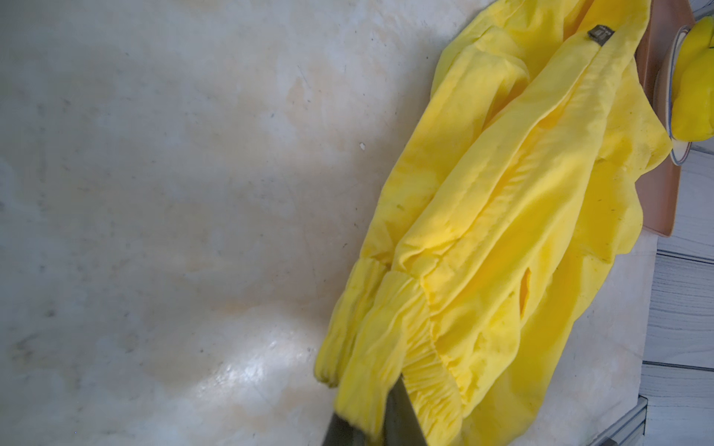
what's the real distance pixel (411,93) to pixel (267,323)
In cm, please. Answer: 15.5 cm
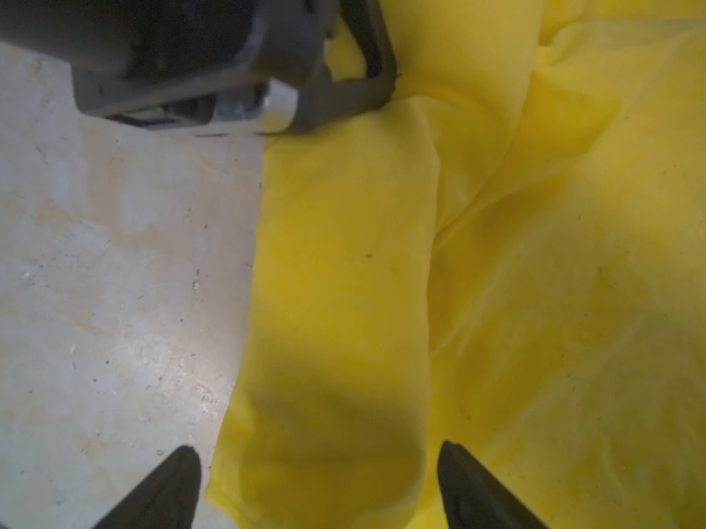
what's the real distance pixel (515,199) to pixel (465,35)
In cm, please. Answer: 8.1 cm
